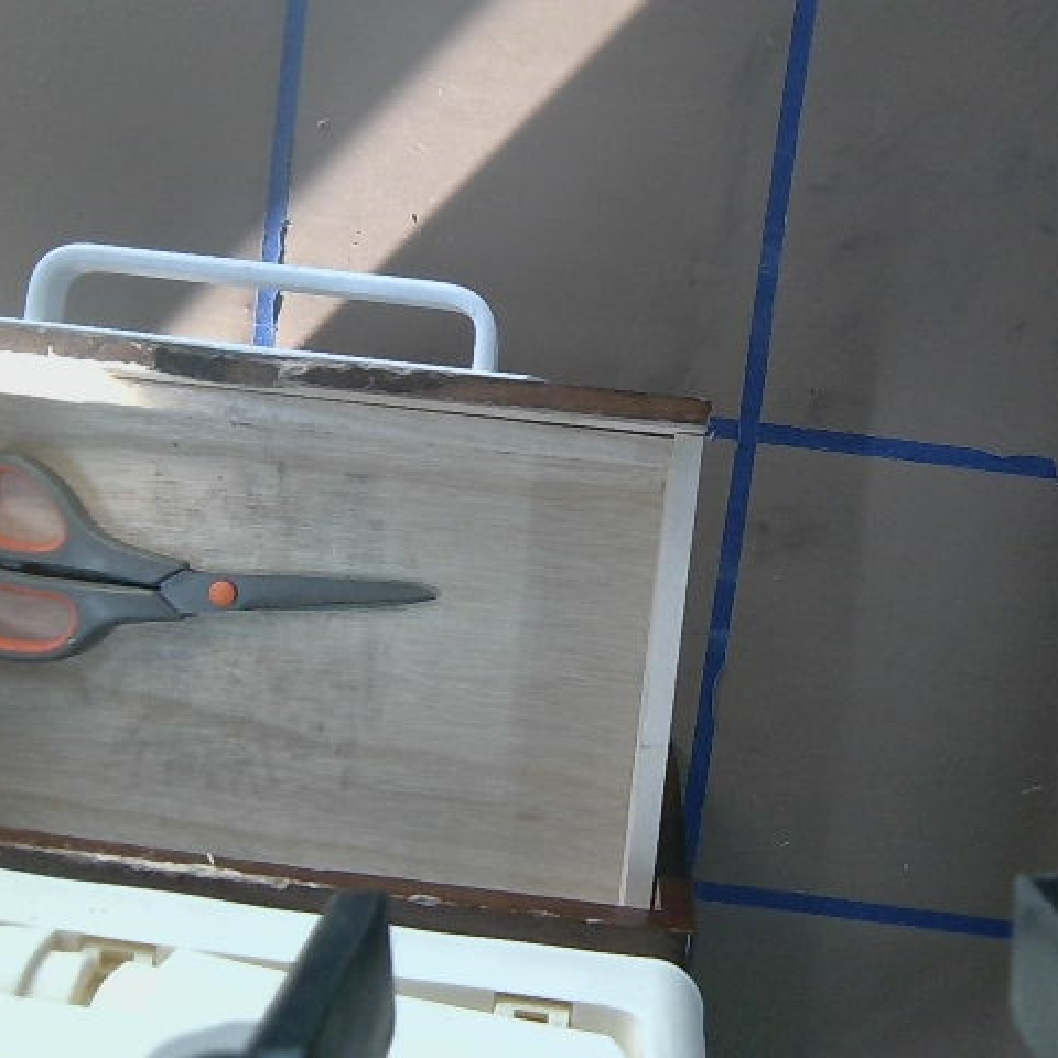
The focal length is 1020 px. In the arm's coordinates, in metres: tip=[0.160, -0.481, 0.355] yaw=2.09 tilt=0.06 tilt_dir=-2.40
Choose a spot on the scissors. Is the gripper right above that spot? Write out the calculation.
Scissors: pixel (65, 583)
Spot straight below the gripper: (666, 669)
Gap right in the picture ~ -0.224 m
Gap up in the picture ~ 0.035 m
Picture right, in the arm's axes = (cos(yaw), sin(yaw)) = (cos(2.09), sin(2.09)) = (-0.496, 0.868)
Picture up, in the arm's axes = (-sin(yaw), cos(yaw)) = (-0.868, -0.496)
Move = gap right * picture right + gap up * picture up = -0.224 * (-0.496, 0.868) + 0.035 * (-0.868, -0.496) = (0.081, -0.212) m
New position = tip + move = (0.160, -0.481) + (0.081, -0.212) = (0.241, -0.693) m
Distance to move = sqrt(0.081**2 + (-0.212)**2) = 0.227 m
Lined up (within 0.02 m)? 0.227 >= 0.02, so no
